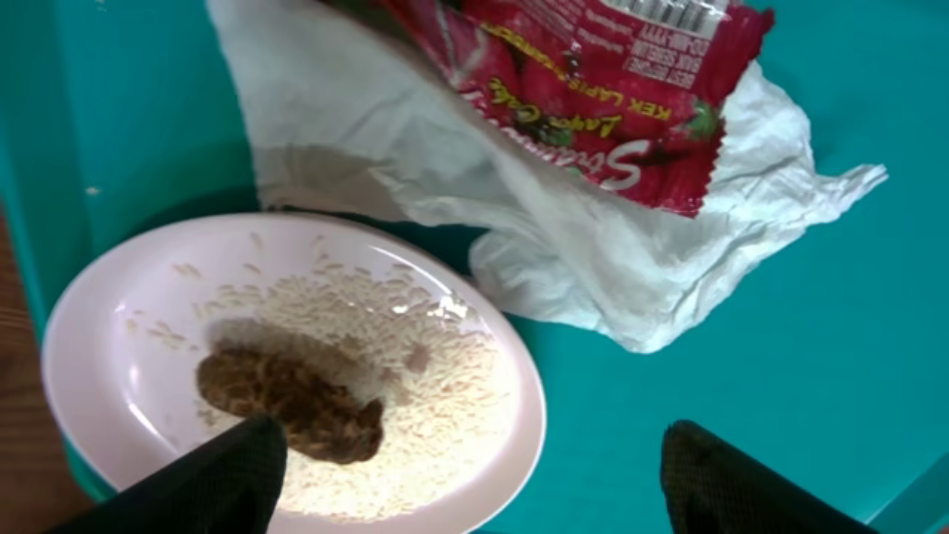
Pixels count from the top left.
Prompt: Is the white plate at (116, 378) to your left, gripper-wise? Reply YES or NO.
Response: YES.

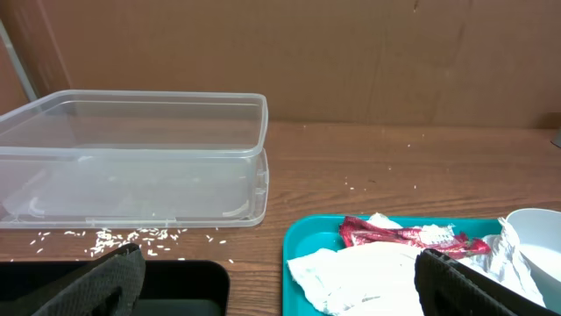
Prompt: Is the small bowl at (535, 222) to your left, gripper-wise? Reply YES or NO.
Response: NO.

